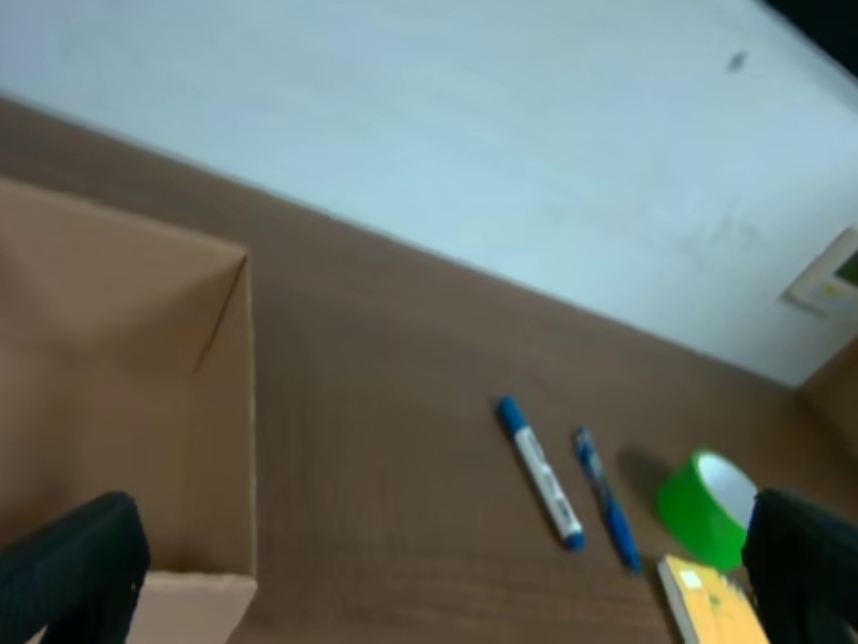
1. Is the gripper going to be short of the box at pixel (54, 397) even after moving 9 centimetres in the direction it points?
Yes
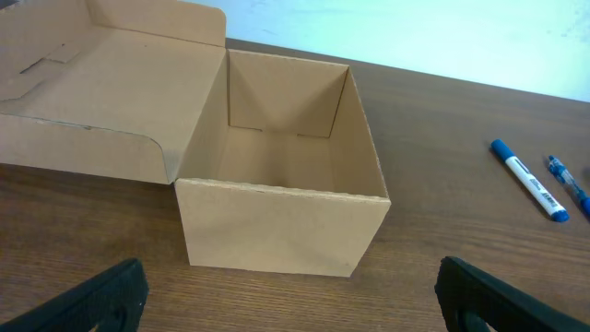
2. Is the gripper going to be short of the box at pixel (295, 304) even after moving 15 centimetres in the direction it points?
No
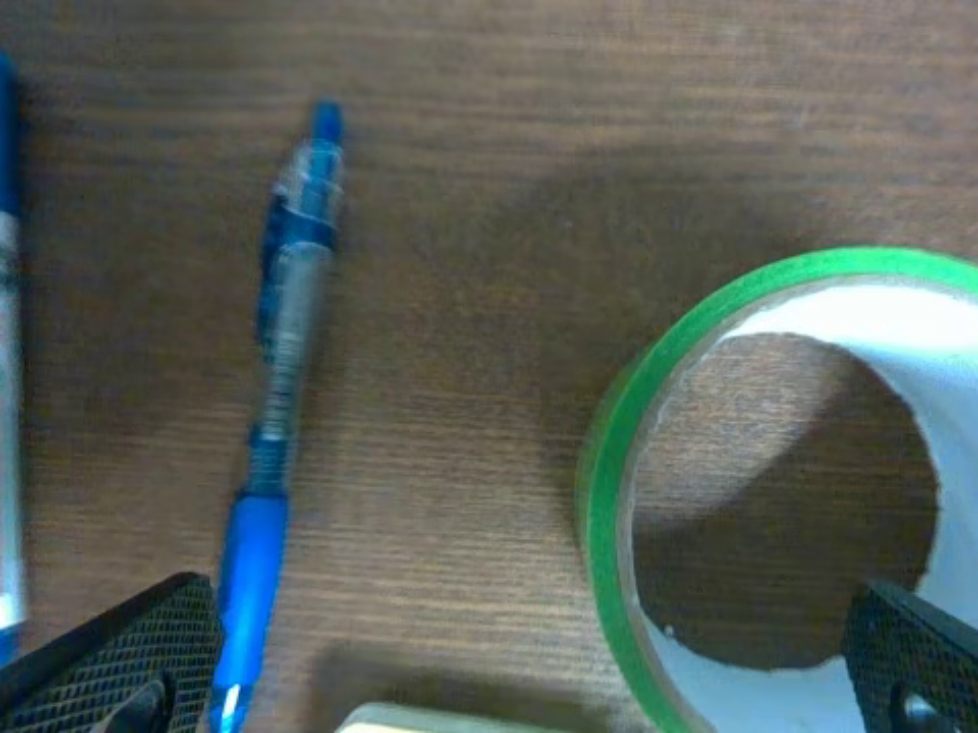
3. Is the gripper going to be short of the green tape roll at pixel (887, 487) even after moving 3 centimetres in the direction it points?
Yes
